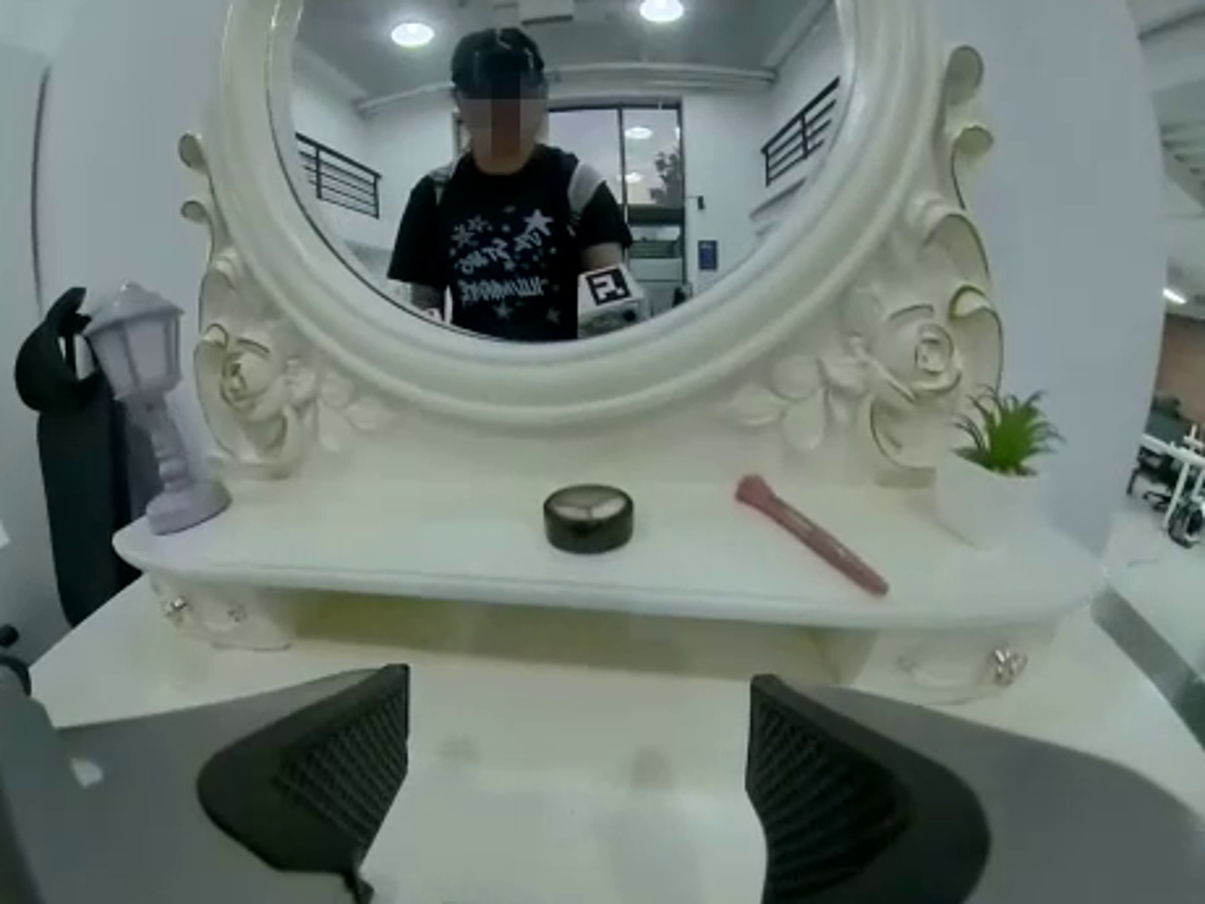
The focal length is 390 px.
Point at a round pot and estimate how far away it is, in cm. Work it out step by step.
Position in the image: (592, 516)
Edges: (544, 519), (633, 519)
Apparent size = 633 - 544 = 89 px
Physical size ≈ 4.6 cm
Distance = focal length · physical size / apparent size = 390 · 4.6 / 89 = 20.2 cm
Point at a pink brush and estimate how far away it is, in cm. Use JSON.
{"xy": [814, 531], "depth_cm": 18.8}
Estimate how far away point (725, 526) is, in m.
0.22
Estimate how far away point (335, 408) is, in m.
0.28
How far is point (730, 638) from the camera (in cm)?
25.1
